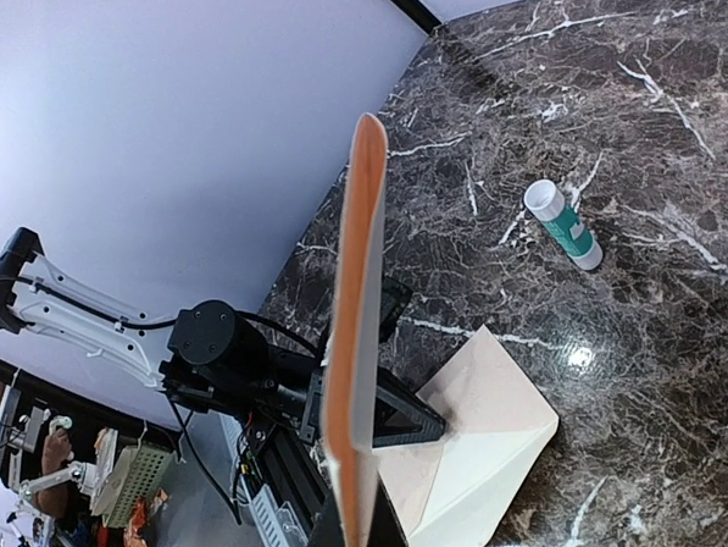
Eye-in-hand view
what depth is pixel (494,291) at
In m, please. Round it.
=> 0.36m
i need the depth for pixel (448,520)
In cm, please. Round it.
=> 28cm
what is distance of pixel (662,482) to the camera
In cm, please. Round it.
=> 18cm
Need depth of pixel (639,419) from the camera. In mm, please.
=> 214mm
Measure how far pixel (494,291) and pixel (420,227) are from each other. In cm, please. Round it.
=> 15cm
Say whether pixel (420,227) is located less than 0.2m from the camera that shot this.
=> No
